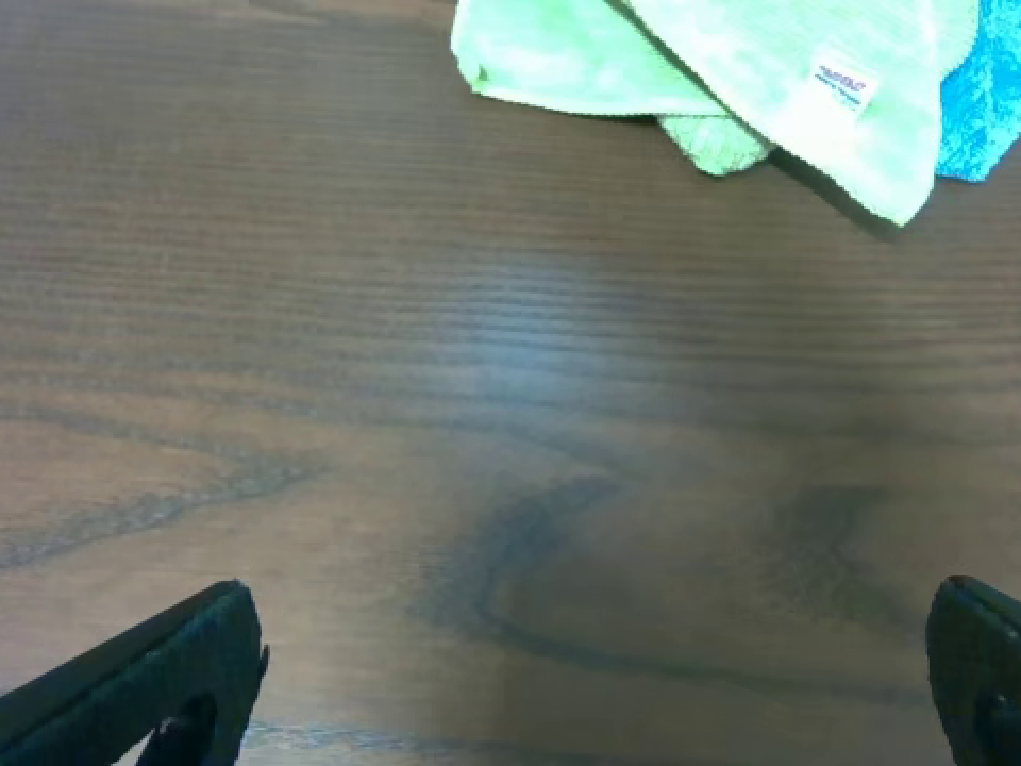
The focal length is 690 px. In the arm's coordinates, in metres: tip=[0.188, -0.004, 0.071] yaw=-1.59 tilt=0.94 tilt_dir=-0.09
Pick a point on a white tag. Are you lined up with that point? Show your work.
White tag: at (839, 84)
Going straight down, the gripper lands at: (550, 688)
Error right in the image ~ 0.084 m
Error up in the image ~ 0.170 m
Image right, in the arm's axes = (cos(yaw), sin(yaw)) = (cos(-1.59), sin(-1.59)) = (-0.019, -1.000)
Image up, in the arm's axes = (-sin(yaw), cos(yaw)) = (1.000, -0.019)
Move = error right * image right + error up * image up = 0.084 * (-0.019, -1.000) + 0.170 * (1.000, -0.019) = (0.168, -0.087) m
Target = tip + move = (0.188, -0.004) + (0.168, -0.087) = (0.356, -0.091) m
Length of the move = sqrt(0.168**2 + (-0.087)**2) = 0.189 m
Lined up (within 0.02 m)? 0.189 >= 0.02, so no
